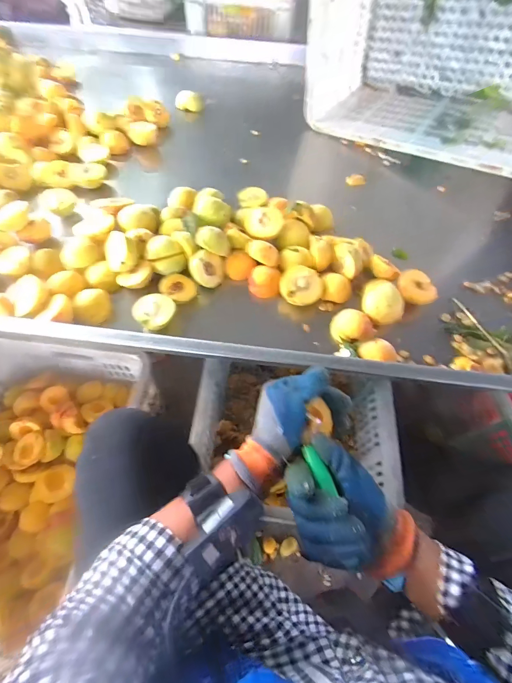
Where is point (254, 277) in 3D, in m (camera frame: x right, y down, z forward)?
(-0.003, -0.106, 0.541)

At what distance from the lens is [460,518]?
535 mm

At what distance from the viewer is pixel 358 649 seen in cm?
27.8

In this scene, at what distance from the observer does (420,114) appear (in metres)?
0.760

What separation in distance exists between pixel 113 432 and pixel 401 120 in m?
0.894

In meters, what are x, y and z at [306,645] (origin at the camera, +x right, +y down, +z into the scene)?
(0.046, 0.276, 0.295)

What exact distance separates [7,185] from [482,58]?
102.6 centimetres

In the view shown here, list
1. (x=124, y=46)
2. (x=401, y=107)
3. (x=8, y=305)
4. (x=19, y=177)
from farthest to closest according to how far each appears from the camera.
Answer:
(x=124, y=46), (x=401, y=107), (x=19, y=177), (x=8, y=305)

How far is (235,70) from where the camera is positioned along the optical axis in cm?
103.1

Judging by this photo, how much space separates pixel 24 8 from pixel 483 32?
1392 millimetres

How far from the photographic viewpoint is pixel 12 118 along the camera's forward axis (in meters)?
0.696

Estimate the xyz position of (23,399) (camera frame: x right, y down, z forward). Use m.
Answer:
(-0.490, 0.121, 0.684)

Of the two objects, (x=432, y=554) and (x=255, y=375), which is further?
(x=255, y=375)

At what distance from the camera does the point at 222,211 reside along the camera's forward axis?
0.582 metres

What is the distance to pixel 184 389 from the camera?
828 mm

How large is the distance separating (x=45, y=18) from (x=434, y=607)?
1.838 metres

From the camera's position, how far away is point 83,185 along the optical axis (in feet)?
2.134

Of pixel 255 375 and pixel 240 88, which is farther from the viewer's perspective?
pixel 240 88

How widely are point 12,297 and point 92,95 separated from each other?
1.010m

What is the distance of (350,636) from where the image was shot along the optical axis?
11.39 inches

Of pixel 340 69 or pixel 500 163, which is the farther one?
pixel 340 69

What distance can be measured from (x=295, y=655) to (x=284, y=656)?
0.012m

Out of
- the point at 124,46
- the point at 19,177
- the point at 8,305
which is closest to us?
the point at 8,305
